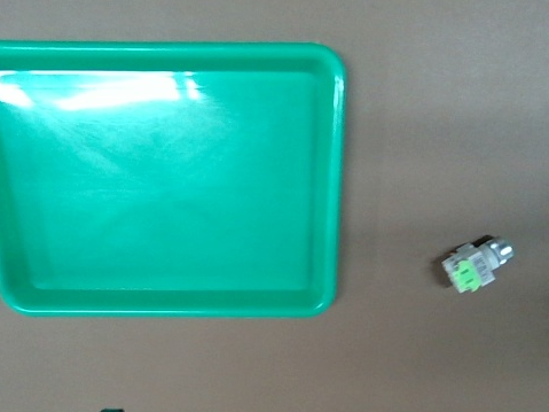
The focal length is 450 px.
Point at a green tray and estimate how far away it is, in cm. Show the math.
Location: (157, 179)
Opposite edges: (145, 314), (147, 43)
Span in the image = sqrt((147 - 145)^2 + (314 - 43)^2) = 271 px
True span: about 25.0 cm
Distance = focal length * true span / span in the image = 450 * 25.0 / 271 = 41.5 cm
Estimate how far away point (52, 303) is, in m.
0.454
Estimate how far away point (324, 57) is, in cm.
37.1
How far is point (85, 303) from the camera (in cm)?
45.6
